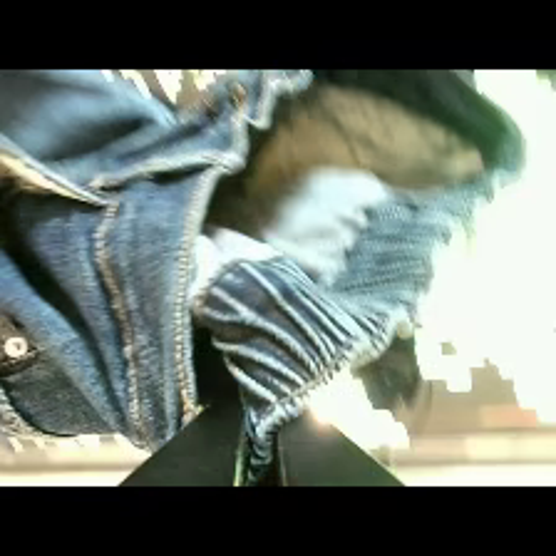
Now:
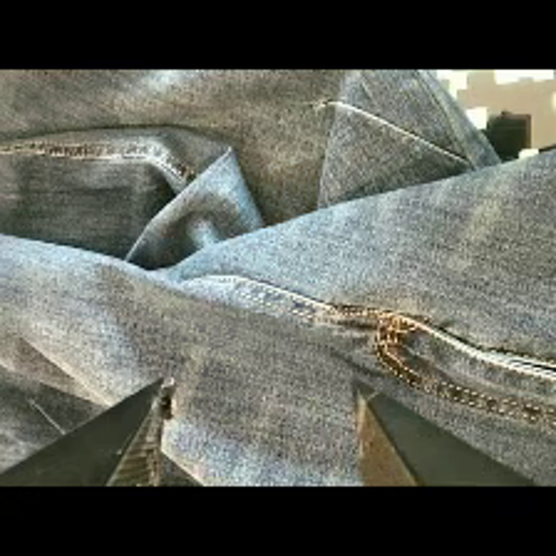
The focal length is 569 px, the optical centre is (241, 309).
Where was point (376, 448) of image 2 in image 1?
on the gripper
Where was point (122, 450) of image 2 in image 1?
on the gripper
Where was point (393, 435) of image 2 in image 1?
on the gripper
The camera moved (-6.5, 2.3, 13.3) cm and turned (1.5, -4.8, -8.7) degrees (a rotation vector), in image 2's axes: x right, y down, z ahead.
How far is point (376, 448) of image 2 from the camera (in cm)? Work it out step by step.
Same point in image 1: it moves with the camera, so can't triangulate
Estimated depth ≈ 14.3 cm
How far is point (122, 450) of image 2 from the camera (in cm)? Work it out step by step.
Same point in image 1: it moves with the camera, so can't triangulate
Estimated depth ≈ 12.5 cm
